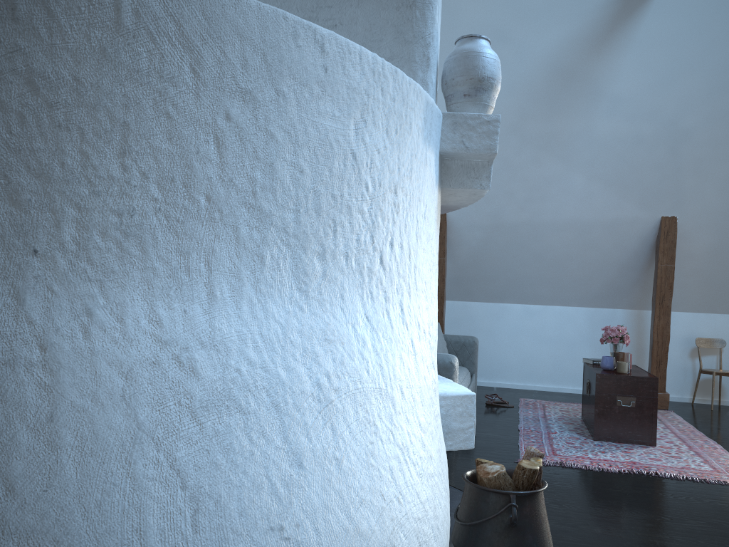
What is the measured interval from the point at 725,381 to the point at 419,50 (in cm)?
610

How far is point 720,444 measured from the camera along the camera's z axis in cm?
467

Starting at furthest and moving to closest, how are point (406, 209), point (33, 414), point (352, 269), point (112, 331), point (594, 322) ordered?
1. point (594, 322)
2. point (406, 209)
3. point (352, 269)
4. point (112, 331)
5. point (33, 414)

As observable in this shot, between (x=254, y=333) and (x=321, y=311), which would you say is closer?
(x=254, y=333)

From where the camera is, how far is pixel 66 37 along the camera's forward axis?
110 centimetres

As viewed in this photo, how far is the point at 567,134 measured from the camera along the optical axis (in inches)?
228

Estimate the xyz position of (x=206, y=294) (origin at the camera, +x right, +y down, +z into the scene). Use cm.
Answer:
(-30, 4, 120)

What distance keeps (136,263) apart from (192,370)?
22 cm

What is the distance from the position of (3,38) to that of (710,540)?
310 cm

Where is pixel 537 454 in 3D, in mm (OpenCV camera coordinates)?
(678, 709, 2479)

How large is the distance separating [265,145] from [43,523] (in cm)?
79

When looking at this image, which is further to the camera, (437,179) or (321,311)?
(437,179)

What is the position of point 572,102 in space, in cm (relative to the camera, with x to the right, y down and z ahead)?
(184, -151, 558)

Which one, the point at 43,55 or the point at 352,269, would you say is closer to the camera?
the point at 43,55

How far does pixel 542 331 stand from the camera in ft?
23.2

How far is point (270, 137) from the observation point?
4.32 ft

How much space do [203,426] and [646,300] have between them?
6.54 meters

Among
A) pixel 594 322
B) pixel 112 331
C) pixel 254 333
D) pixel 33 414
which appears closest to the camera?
pixel 33 414

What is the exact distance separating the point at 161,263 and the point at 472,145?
1197mm

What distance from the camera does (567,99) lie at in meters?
5.58

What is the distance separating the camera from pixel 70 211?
1100mm

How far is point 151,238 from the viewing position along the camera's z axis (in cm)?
116

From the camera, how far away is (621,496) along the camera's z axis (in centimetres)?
329
